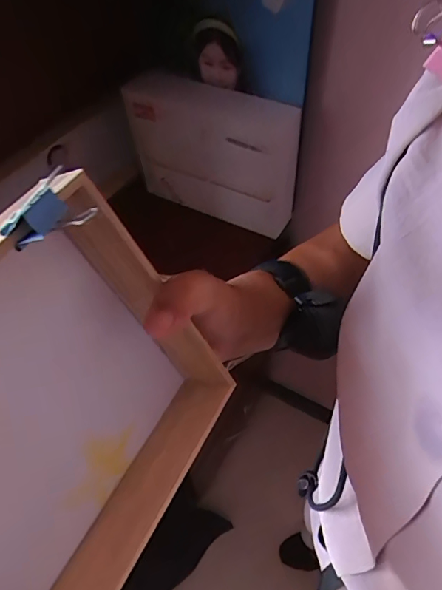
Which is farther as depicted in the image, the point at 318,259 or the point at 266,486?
the point at 266,486

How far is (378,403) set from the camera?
0.229 m

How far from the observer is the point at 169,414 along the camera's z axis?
28.2 cm

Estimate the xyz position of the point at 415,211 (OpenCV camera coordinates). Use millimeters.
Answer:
(104, -45, 231)

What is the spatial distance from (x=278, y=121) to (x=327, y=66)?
3.84 inches

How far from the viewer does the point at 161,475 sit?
0.258m

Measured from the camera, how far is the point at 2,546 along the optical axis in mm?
211

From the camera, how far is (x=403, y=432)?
0.698ft

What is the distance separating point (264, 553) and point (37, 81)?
3.989 ft

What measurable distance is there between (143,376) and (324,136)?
0.573 metres

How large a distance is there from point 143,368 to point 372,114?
0.618 m

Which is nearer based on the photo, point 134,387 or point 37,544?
point 37,544

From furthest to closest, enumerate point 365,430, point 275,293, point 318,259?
1. point 318,259
2. point 275,293
3. point 365,430

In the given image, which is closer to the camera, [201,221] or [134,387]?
[134,387]

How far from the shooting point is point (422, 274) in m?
0.217

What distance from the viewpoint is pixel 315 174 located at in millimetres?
751

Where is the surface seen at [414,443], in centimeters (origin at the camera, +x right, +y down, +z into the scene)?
(9.2, 7.1, 20.6)

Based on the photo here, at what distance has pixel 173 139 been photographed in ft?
2.348

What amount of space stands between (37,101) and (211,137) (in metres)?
0.264

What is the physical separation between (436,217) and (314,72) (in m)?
0.475

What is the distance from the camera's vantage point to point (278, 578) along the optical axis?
3.827 feet

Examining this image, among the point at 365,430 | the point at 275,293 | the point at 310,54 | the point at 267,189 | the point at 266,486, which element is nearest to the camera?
the point at 365,430

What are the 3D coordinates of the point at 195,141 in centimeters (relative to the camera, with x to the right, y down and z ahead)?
(-4.2, -25.1, 70.9)
